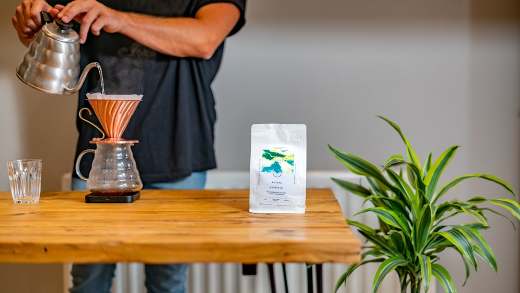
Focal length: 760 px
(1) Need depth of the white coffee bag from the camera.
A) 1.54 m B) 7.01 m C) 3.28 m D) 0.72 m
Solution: A
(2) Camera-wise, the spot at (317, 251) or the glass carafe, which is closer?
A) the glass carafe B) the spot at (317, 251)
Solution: B
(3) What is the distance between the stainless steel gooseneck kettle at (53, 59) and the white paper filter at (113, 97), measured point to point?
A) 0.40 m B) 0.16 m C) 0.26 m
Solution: B
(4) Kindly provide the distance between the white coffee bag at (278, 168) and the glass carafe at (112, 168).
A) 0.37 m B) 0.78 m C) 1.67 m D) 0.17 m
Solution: A
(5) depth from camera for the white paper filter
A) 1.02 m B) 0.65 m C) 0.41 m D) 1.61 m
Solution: D
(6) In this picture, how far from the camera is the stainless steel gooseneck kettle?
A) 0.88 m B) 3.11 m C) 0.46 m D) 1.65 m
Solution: D
